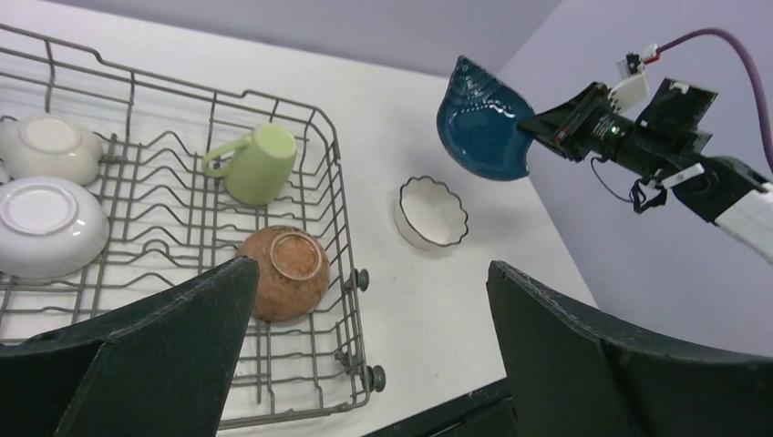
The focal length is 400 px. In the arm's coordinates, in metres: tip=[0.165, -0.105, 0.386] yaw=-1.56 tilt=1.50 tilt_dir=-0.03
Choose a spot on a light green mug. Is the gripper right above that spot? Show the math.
Light green mug: at (256, 172)
Going straight down, the gripper lands at: (216, 410)
Error right in the picture ≈ -0.026 m (as if seen from straight overhead; perspective puts the point's pixel right of the landing spot)
Error up in the picture ≈ 0.273 m
Picture right, in the arm's axes = (cos(yaw), sin(yaw)) = (cos(-1.56), sin(-1.56)) = (0.011, -1.000)
Picture up, in the arm's axes = (-sin(yaw), cos(yaw)) = (1.000, 0.011)
Move = error right × picture right + error up × picture up = -0.026 × (0.011, -1.000) + 0.273 × (1.000, 0.011) = (0.273, 0.029) m
Target = tip + move = (0.165, -0.105) + (0.273, 0.029) = (0.438, -0.076) m
Distance to move = √(0.273² + 0.029²) = 0.275 m
Lined up (within 0.02 m)? 0.275 ≥ 0.02, so no
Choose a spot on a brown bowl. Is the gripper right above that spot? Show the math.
Brown bowl: at (288, 254)
Going straight down, the gripper lands at: (216, 410)
Error right in the picture ≈ 0.034 m
Error up in the picture ≈ 0.169 m
Picture right, in the arm's axes = (cos(yaw), sin(yaw)) = (cos(-1.56), sin(-1.56)) = (0.011, -1.000)
Picture up, in the arm's axes = (-sin(yaw), cos(yaw)) = (1.000, 0.011)
Move = error right × picture right + error up × picture up = 0.034 × (0.011, -1.000) + 0.169 × (1.000, 0.011) = (0.169, -0.032) m
Target = tip + move = (0.165, -0.105) + (0.169, -0.032) = (0.334, -0.137) m
Distance to move = √(0.169² + (-0.032)²) = 0.172 m
Lined up (within 0.02 m)? 0.172 ≥ 0.02, so no
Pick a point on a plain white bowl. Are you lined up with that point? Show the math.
Plain white bowl: at (55, 227)
Going straight down, the gripper lands at: (216, 410)
Error right in the picture ≈ -0.197 m
Error up in the picture ≈ 0.142 m
Picture right, in the arm's axes = (cos(yaw), sin(yaw)) = (cos(-1.56), sin(-1.56)) = (0.011, -1.000)
Picture up, in the arm's axes = (-sin(yaw), cos(yaw)) = (1.000, 0.011)
Move = error right × picture right + error up × picture up = -0.197 × (0.011, -1.000) + 0.142 × (1.000, 0.011) = (0.140, 0.199) m
Target = tip + move = (0.165, -0.105) + (0.140, 0.199) = (0.305, 0.094) m
Distance to move = √(0.140² + 0.199²) = 0.243 m
Lined up (within 0.02 m)? 0.243 ≥ 0.02, so no
